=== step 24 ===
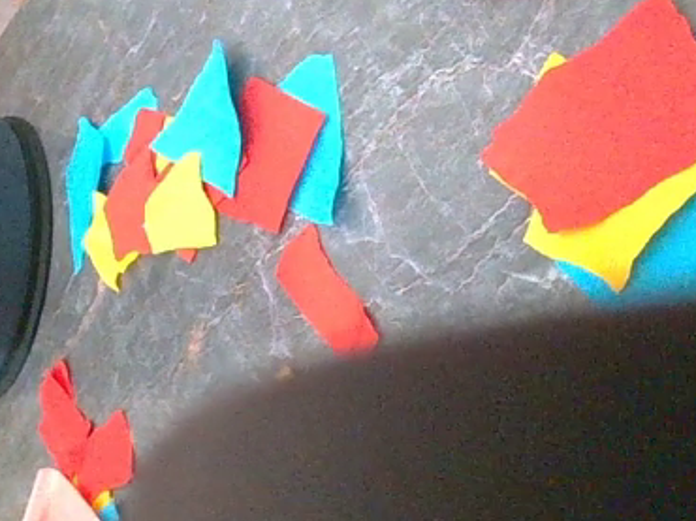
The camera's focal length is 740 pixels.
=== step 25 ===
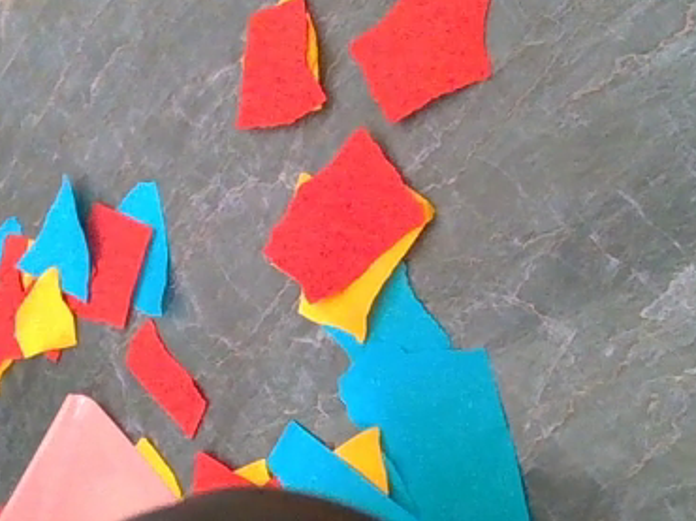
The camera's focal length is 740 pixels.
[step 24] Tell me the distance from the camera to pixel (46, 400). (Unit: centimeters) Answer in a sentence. From the look of it, pixel (46, 400) is 48.1 centimetres from the camera.
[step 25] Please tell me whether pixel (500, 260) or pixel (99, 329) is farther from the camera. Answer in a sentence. Of pixel (500, 260) and pixel (99, 329), the one sitting further away is pixel (99, 329).
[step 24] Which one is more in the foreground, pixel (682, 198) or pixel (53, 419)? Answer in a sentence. Comparing pixel (682, 198) with pixel (53, 419), the nearer to the camera is pixel (682, 198).
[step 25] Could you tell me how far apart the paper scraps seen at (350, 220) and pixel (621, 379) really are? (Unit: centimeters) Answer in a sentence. Pixel (621, 379) lies at a distance from the paper scraps seen at (350, 220) of about 11.9 centimetres.
